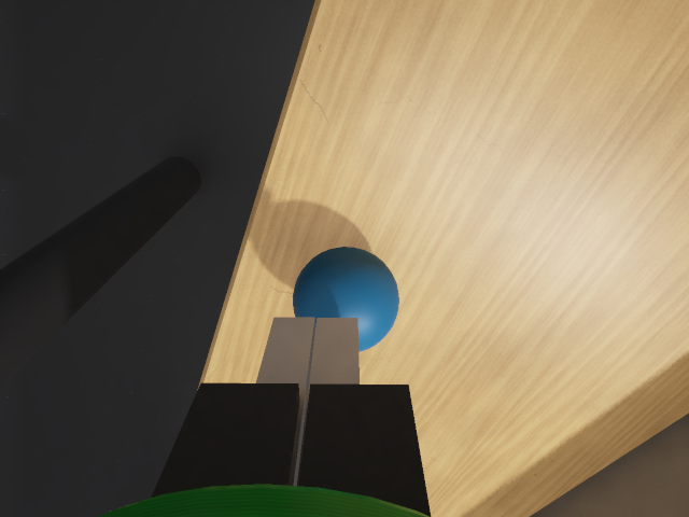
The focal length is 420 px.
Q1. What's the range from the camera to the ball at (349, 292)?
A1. 13.7cm

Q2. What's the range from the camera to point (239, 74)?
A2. 77.1cm

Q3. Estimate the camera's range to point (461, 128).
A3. 14.4cm

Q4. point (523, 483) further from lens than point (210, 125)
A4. nope

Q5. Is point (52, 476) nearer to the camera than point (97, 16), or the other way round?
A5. point (97, 16)

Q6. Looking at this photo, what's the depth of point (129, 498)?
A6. 144.9cm

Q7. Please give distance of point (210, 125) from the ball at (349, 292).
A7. 77.9cm

